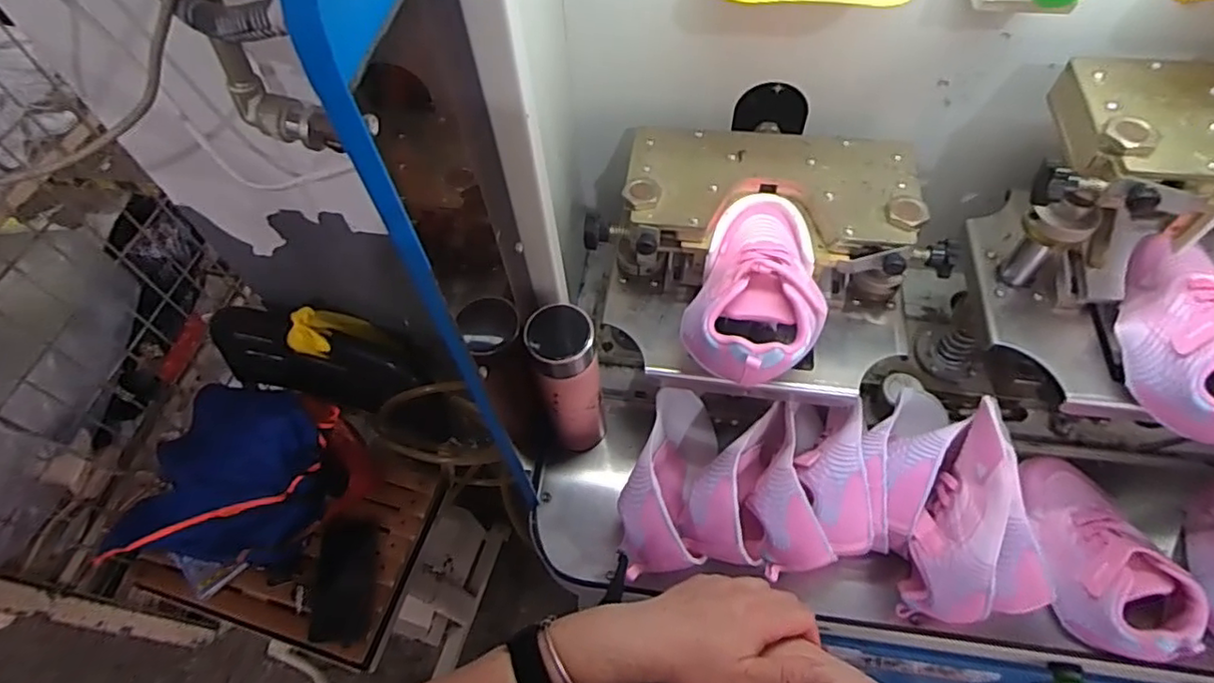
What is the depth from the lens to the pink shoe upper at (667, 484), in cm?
66.9
